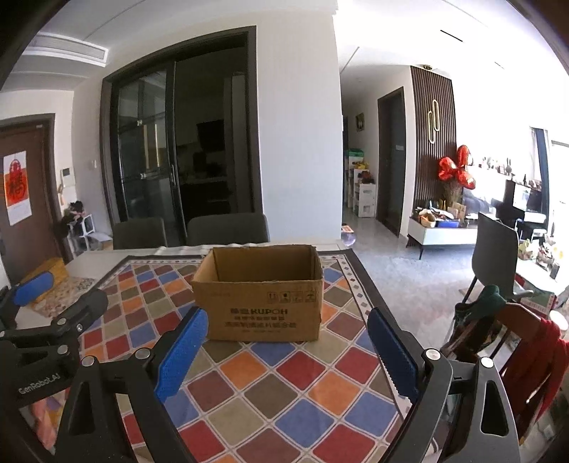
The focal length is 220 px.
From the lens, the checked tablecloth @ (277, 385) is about 32 centimeters away.
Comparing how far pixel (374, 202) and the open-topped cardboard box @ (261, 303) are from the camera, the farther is pixel (374, 202).
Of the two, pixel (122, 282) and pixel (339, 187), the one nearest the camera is pixel (122, 282).
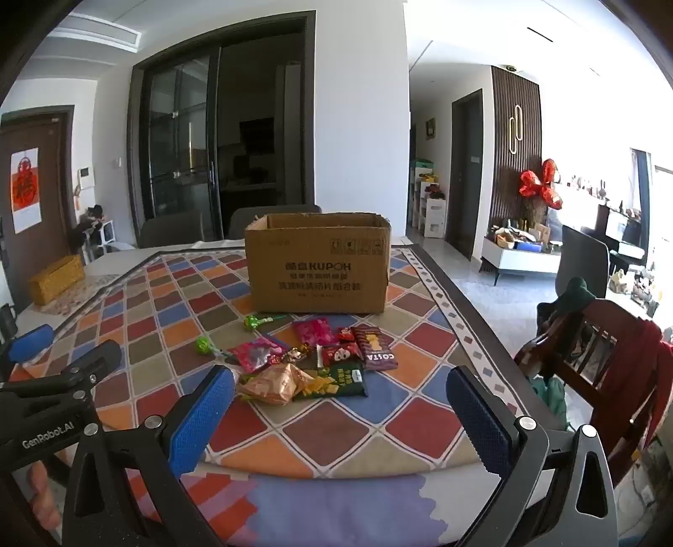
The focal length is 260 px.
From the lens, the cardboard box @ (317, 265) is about 40 centimeters away.
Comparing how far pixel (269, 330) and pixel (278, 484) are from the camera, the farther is pixel (269, 330).
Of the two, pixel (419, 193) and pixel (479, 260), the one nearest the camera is pixel (479, 260).
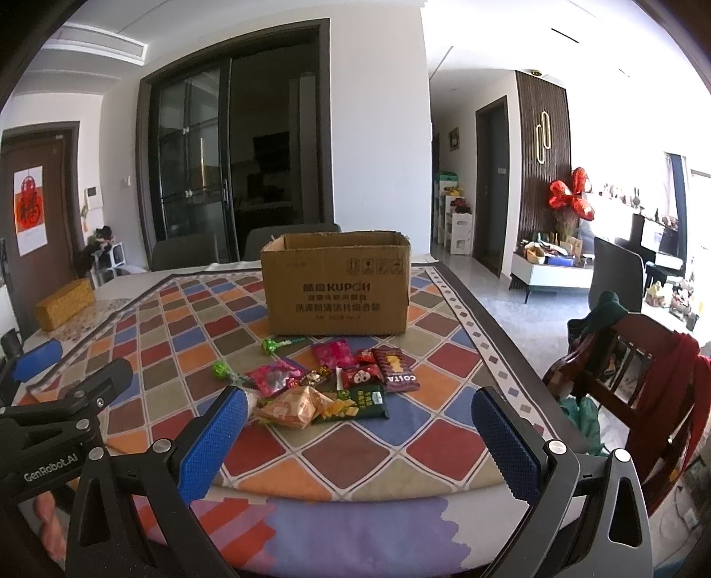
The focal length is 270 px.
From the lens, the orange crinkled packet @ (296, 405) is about 26 centimeters away.
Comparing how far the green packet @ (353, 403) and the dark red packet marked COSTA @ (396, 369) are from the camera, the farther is the dark red packet marked COSTA.
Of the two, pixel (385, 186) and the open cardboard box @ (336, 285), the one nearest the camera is the open cardboard box @ (336, 285).
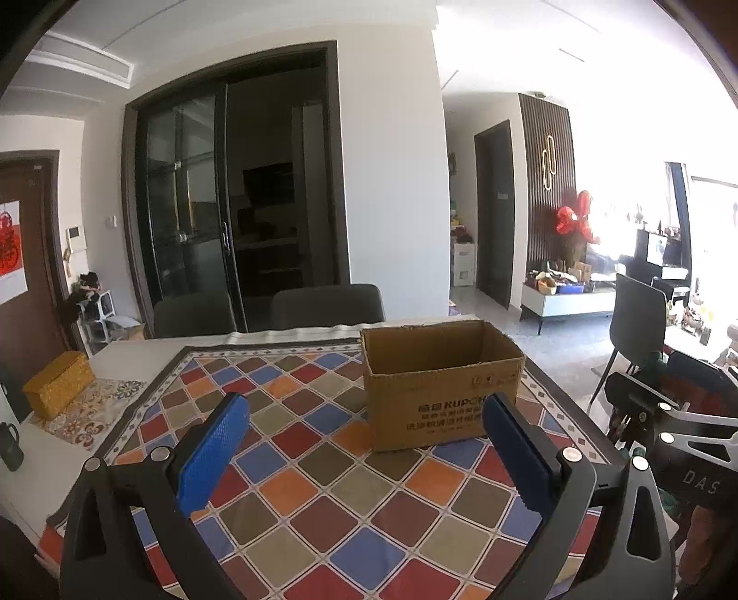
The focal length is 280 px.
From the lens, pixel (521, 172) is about 220 centimeters away.
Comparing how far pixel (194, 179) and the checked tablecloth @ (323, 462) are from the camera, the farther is pixel (194, 179).
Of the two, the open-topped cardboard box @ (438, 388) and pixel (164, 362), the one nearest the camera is the open-topped cardboard box @ (438, 388).
